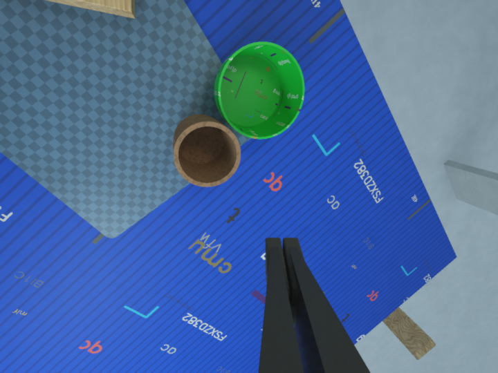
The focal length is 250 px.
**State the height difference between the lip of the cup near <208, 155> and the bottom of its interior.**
73 millimetres

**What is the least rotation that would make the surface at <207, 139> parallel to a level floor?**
0°

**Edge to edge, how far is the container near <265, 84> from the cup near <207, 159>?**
4 millimetres

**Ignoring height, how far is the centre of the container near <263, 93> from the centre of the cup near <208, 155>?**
89 millimetres

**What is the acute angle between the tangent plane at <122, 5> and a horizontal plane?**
1°

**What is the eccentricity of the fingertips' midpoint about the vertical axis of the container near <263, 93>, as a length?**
82 millimetres

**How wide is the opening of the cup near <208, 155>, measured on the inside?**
61 millimetres

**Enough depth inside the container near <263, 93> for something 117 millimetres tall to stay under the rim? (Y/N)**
N

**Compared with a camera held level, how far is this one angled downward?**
63°

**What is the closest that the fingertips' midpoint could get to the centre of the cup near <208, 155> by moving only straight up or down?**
8 millimetres

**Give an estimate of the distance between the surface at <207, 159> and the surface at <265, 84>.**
123 millimetres

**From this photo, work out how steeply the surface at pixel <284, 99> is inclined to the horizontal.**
82°

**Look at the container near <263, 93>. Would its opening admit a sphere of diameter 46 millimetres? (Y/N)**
Y

